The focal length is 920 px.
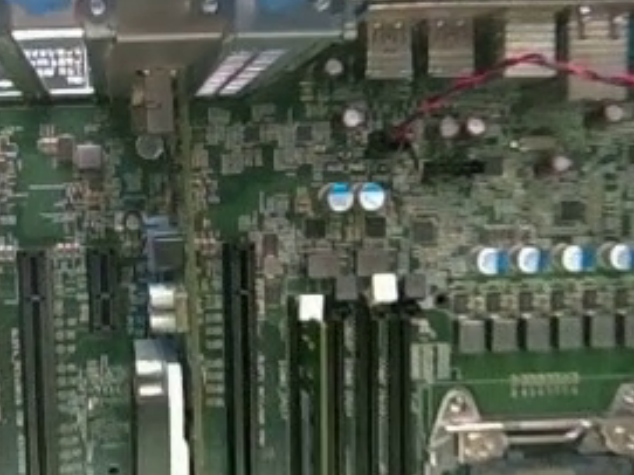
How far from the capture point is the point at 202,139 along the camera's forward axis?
0.911 feet

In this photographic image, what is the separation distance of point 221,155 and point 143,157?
0.023 m

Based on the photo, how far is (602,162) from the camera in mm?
304

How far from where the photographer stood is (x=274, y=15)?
0.560 ft

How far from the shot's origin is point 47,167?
0.267 m

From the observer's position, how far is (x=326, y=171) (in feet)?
0.937

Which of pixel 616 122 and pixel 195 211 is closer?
pixel 195 211

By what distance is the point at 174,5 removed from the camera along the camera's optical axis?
166 mm

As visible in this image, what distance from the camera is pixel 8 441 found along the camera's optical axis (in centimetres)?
26.7

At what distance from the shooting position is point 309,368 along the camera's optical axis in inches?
11.14

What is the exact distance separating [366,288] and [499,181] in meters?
0.054

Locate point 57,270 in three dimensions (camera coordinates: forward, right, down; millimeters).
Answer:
(269, -78, 10)

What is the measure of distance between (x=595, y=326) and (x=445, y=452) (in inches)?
2.34

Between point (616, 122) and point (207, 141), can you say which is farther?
point (616, 122)

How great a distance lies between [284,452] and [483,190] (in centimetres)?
10.1

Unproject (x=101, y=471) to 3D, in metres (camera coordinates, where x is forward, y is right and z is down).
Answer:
(0.274, -0.065, 0.072)

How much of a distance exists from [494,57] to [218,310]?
0.108m

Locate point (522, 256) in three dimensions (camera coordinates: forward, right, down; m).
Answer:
(0.292, 0.060, 0.006)

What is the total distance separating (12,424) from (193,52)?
0.470 ft

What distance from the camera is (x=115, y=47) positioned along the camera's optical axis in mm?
171
